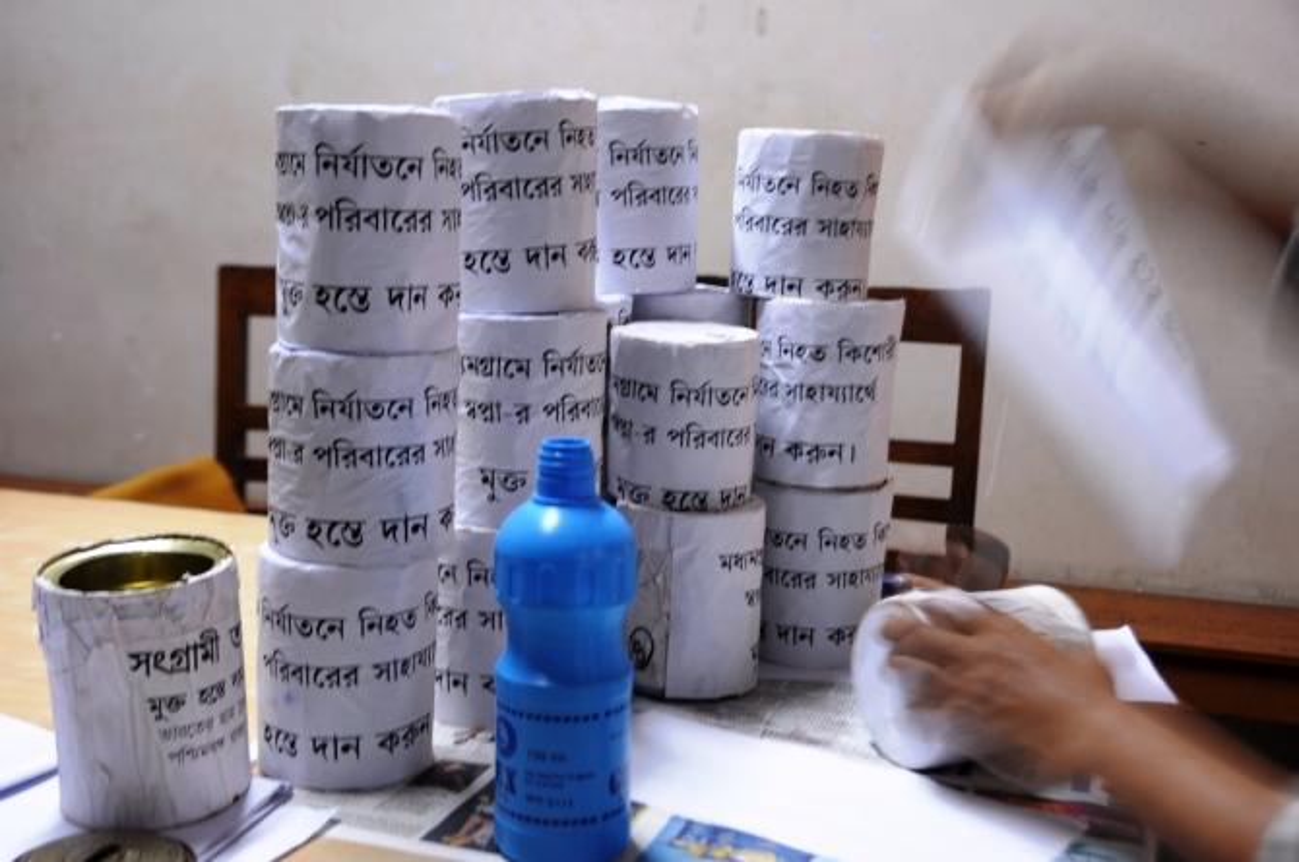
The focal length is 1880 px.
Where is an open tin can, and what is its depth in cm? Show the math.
Position in the image: (146, 678)
Edges: (134, 539), (158, 826)
Size in pixels = sqrt((158 - 134)**2 + (826 - 539)**2) = 288 px
Physical size ~ 14.0 cm
Distance from the camera = focal length * physical size / size in pixels = 1880 * 14.0 / 288 = 91.4 cm
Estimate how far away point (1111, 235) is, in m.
1.055
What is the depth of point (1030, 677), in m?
0.930
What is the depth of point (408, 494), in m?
0.974
